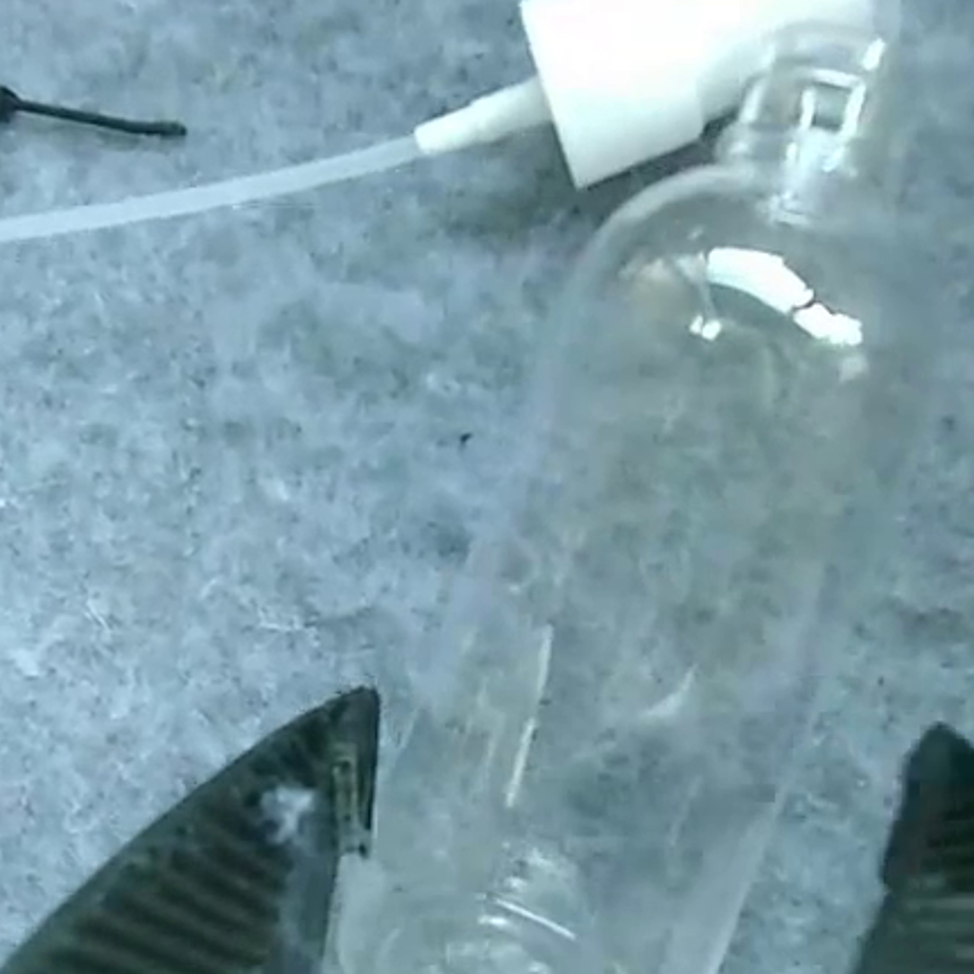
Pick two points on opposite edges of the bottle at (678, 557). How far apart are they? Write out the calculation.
Actual span ≈ 4.5 cm
Endpoints: (510, 494), (845, 620)
Span in pixels = sqrt((845 - 510)^2 + (620 - 494)^2) = 358 px
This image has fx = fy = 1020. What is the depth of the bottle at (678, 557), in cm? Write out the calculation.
Depth = focal length * actual span / span in pixels = 1020 * 4.5 / 358 = 12.8 cm
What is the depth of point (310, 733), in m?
0.112
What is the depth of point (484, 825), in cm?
13.7
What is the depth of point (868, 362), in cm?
12.2
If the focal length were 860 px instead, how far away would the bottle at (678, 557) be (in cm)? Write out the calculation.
Depth = focal length * actual span / span in pixels = 860 * 4.5 / 358 = 10.8 cm
